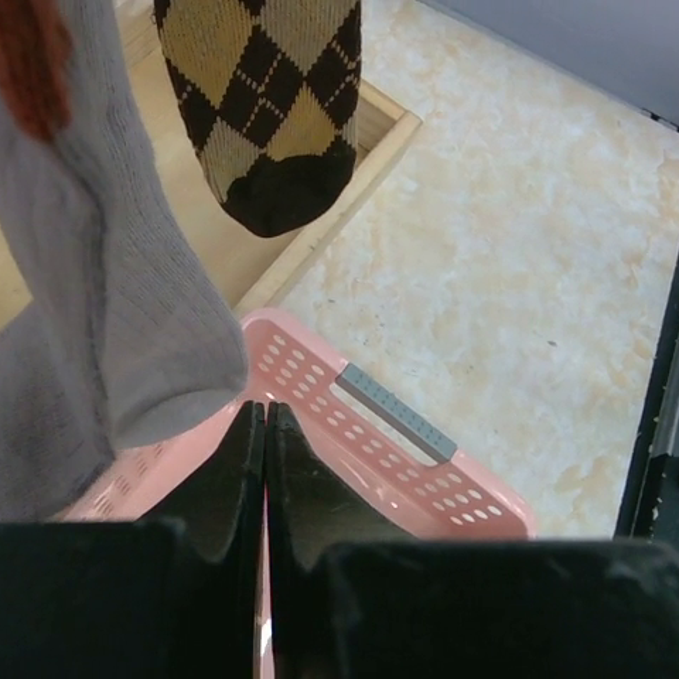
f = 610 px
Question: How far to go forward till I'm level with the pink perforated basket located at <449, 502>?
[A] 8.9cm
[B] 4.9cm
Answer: A

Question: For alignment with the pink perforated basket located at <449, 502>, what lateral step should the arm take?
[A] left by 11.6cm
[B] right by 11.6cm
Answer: B

